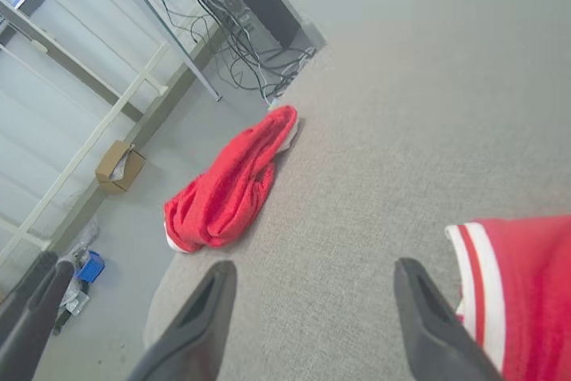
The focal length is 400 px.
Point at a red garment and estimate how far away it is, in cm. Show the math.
Location: (213, 210)
Edges: (216, 158), (261, 205)
Apparent size = √((261 - 216)² + (205 - 158)²) = 65 px
Real size ≈ 6.2 cm
Distance from the camera = focal length × real size / apparent size = 400 × 6.2 / 65 = 38.2 cm
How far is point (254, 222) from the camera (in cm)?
36.7
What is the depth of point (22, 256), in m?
2.358
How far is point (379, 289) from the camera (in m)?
0.228
